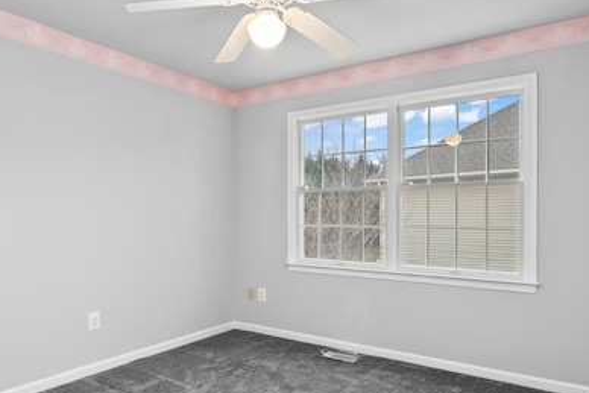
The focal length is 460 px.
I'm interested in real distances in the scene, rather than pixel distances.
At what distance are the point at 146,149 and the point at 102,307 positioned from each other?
1341mm

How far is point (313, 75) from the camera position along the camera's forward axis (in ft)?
14.0

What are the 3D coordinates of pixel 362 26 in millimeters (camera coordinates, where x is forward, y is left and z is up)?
(3170, -447, 1142)

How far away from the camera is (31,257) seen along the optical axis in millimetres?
2970

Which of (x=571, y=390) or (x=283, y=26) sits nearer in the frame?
(x=283, y=26)

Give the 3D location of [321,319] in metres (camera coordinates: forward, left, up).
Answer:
(4.16, -0.24, -1.14)

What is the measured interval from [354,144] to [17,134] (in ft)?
8.78

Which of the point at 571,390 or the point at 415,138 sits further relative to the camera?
the point at 415,138

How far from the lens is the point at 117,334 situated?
3.52 metres

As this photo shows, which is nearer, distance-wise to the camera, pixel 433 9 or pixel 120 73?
pixel 433 9

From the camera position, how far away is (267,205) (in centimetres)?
453

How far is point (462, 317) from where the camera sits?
3.49 m

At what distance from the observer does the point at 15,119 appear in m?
2.92

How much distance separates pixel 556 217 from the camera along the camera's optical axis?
3202 millimetres

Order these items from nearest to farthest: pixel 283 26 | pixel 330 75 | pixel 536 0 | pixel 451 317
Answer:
pixel 283 26 → pixel 536 0 → pixel 451 317 → pixel 330 75

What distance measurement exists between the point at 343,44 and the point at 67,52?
2.05 m

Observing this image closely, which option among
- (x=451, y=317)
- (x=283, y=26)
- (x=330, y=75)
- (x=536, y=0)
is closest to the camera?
(x=283, y=26)

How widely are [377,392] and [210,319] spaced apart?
194 cm

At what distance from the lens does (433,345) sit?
11.8 ft

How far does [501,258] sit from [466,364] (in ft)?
2.75

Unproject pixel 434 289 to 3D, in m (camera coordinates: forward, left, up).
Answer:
(3.62, -1.09, -0.73)

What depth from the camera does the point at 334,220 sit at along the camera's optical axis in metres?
4.29

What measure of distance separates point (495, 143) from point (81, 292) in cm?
328
